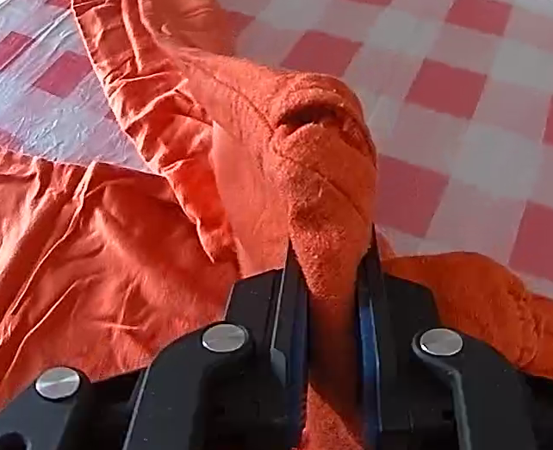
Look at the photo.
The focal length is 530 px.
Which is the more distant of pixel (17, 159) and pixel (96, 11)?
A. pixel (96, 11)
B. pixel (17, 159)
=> A
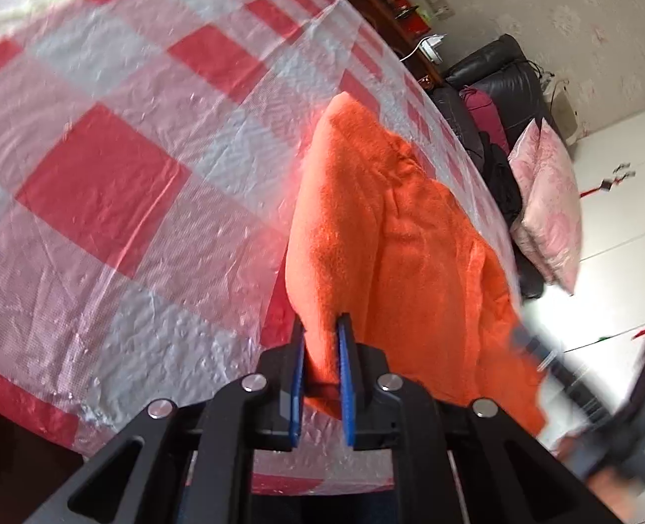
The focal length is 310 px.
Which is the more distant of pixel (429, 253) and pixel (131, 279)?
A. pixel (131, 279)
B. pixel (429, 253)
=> B
